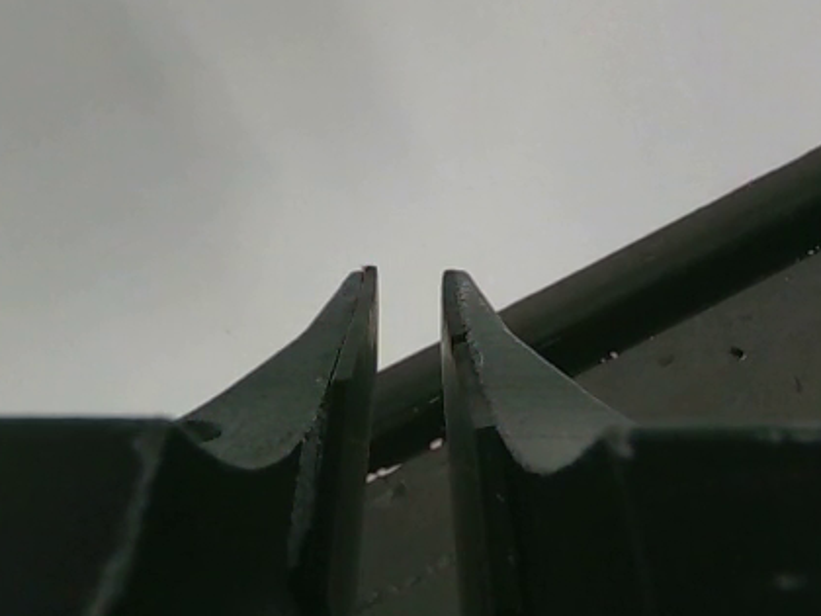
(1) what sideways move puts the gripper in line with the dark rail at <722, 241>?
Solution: Right by 11.9 centimeters.
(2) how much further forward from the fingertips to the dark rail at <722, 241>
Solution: ~9.0 centimeters.
